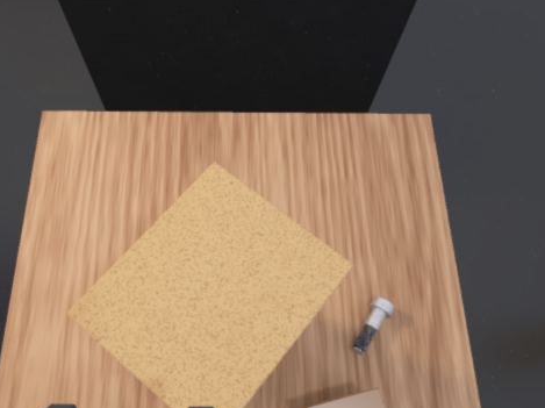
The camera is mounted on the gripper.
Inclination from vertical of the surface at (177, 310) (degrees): 90
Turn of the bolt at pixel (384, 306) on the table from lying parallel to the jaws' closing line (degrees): 58
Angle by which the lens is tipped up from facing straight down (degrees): 26
